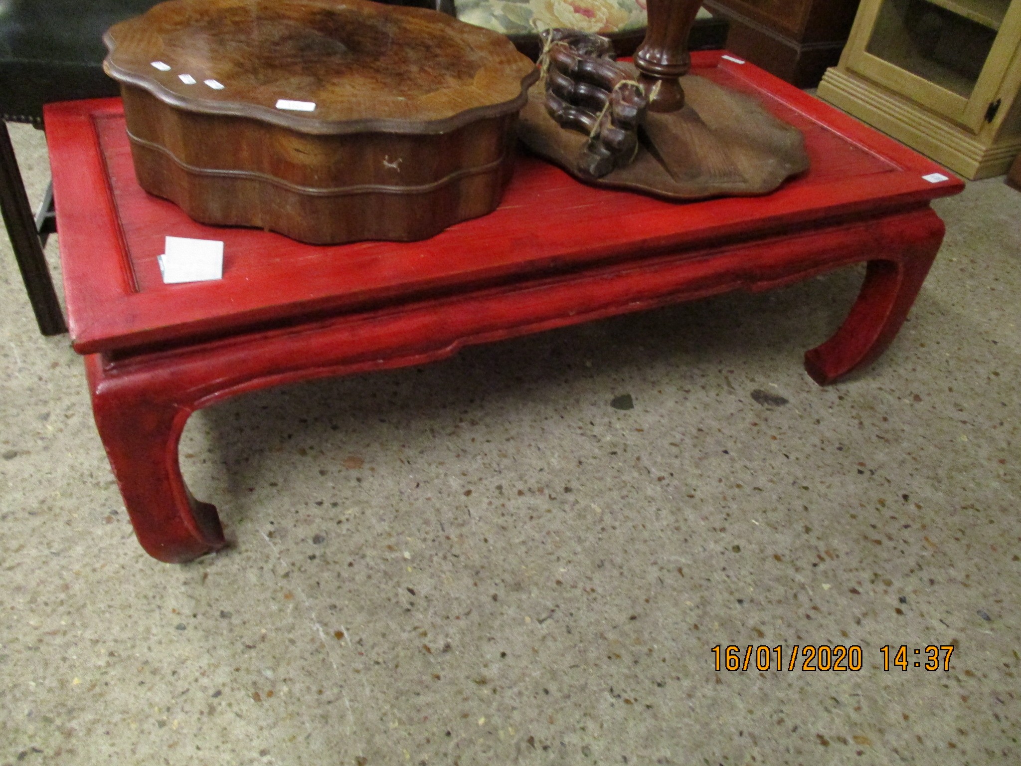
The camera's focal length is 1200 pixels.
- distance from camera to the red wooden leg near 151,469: 1.55 m
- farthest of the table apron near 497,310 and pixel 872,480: Pixel 872,480
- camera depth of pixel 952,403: 2.18 m
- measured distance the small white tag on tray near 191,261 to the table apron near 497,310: 0.41 m
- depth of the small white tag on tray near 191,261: 1.55 m
